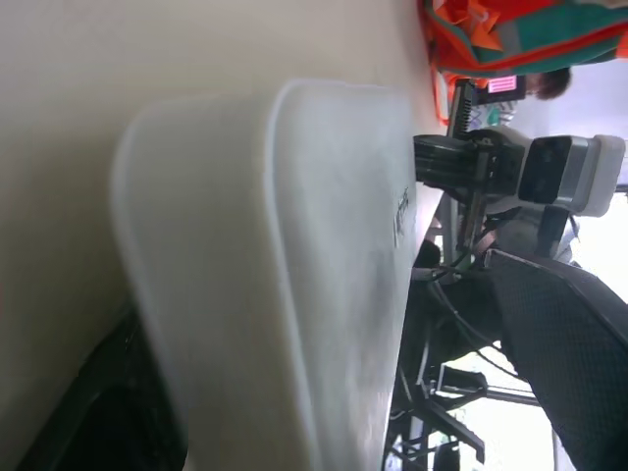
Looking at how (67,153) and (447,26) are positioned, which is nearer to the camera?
(67,153)

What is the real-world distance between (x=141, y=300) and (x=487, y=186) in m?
0.242

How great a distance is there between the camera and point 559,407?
0.068m

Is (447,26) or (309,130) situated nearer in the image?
(309,130)

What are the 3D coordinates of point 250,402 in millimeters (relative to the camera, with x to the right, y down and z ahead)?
(-10, 26, 60)

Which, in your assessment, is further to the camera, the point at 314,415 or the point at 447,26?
the point at 447,26

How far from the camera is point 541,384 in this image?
73 mm

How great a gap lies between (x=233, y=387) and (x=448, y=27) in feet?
1.354

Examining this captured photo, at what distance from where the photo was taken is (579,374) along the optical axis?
0.211 ft

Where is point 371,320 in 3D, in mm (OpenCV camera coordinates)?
(13, 19, 88)

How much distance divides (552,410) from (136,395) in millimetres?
72

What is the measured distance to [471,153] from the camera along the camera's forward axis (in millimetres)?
250

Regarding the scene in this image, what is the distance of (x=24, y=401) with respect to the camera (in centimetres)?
6.3

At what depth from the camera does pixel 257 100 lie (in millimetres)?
57

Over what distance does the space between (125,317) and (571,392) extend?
0.079 meters

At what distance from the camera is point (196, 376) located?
61mm

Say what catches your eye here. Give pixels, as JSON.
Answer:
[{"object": "box", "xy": [295, 276]}]

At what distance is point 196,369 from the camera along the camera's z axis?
61 mm
